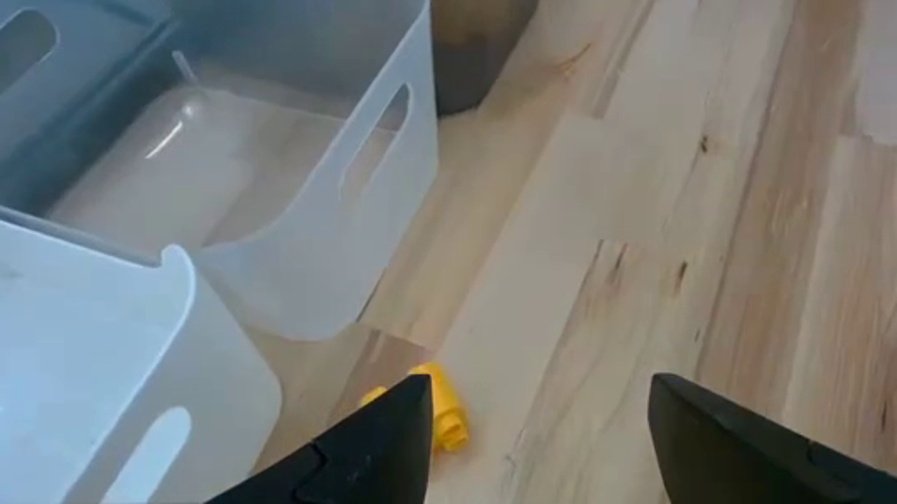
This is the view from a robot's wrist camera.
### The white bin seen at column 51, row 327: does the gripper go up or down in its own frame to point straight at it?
down

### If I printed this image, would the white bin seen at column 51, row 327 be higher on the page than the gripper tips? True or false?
true

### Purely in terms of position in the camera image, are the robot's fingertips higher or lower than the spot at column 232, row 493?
higher

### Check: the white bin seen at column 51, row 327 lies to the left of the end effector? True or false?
true

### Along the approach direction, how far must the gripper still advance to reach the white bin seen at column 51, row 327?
12.4 cm

